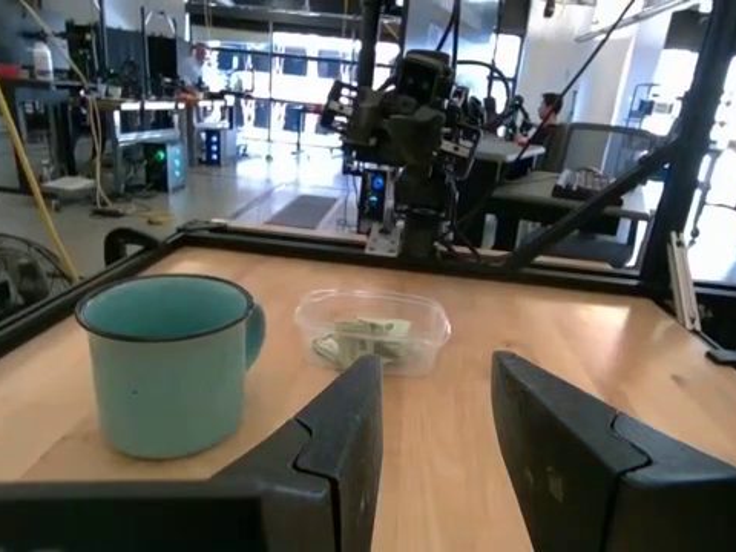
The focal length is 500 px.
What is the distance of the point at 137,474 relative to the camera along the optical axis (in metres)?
0.320

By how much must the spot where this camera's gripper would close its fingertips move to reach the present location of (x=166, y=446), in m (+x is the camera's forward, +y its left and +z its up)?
(0.220, 0.147, -0.092)

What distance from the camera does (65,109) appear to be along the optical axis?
3831mm

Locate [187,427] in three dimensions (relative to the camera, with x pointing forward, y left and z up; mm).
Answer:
(330, 119, -100)

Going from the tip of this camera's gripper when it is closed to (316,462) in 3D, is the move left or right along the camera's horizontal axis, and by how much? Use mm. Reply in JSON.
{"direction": "left", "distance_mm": 21}

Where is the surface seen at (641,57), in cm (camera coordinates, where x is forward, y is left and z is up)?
(445.9, -252.2, 201.5)

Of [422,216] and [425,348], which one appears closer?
[425,348]

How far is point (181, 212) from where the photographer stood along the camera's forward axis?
3.629 metres

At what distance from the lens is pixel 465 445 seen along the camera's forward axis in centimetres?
37.3

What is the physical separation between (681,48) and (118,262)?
5196 millimetres

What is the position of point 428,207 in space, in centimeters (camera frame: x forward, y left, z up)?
(73.8, -9.0, 10.1)

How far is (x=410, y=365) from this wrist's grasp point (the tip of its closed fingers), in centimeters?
36.3

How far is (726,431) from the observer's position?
0.416m

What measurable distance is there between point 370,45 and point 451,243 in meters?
0.711

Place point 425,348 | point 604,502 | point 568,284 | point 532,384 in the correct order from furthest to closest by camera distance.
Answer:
1. point 568,284
2. point 425,348
3. point 532,384
4. point 604,502

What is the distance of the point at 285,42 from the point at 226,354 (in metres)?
4.841

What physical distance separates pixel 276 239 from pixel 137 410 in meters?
0.532

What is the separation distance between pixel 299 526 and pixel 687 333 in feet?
2.336

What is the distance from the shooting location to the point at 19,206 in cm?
377.0

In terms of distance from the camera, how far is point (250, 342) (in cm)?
42.1

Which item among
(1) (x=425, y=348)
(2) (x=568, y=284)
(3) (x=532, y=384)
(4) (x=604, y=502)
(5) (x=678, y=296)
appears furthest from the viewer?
(2) (x=568, y=284)

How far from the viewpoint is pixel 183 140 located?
4410 mm

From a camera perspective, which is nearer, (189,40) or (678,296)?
(678,296)

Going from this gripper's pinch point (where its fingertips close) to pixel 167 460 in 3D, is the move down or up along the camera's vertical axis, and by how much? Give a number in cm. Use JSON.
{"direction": "down", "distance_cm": 10.3}

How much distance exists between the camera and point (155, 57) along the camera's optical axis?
434.2cm

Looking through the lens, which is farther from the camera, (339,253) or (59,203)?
(59,203)

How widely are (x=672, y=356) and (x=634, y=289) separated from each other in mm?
210
